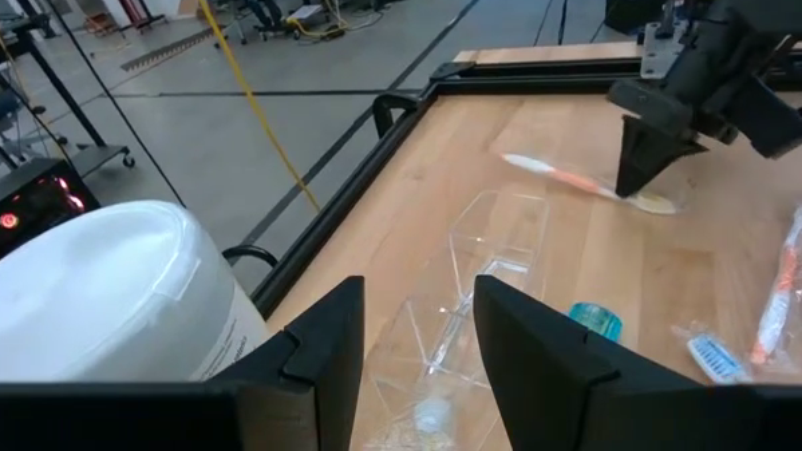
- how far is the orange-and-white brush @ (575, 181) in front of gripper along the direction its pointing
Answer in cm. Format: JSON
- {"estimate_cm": 34.6}
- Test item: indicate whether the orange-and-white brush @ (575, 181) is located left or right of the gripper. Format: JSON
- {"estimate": "right"}
